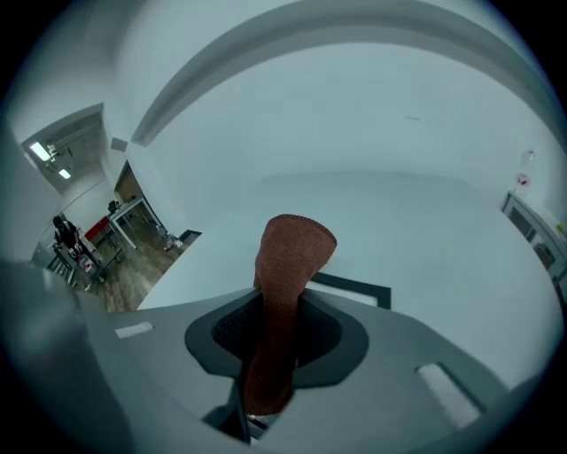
[request] depth of the surface at (377, 239)
I need it in cm.
[reply] 23.4
[request] Work out how far the surface at (192, 233) is from the camera's viewpoint. I need it in cm.
[reply] 160.8
[request] Estimate how far from the lens the surface at (229, 122) is. I need it in cm.
[reply] 59.5
[request] At what distance from the camera does the surface at (167, 279) appear? I need it in cm.
[reply] 26.1
[request] Please tell me the depth of the surface at (255, 209) as seen from the camera. I need it in cm.
[reply] 42.6
[request] Can you estimate how far the surface at (229, 122) is from the surface at (377, 239)? I need it in cm.
[reply] 83.2
[request] What is the depth value of the surface at (230, 228)? I need it in cm.
[reply] 37.2
[request] Taking depth into account, what's the distance between the surface at (255, 209) and the surface at (167, 279)? I need it in cm.
[reply] 32.0
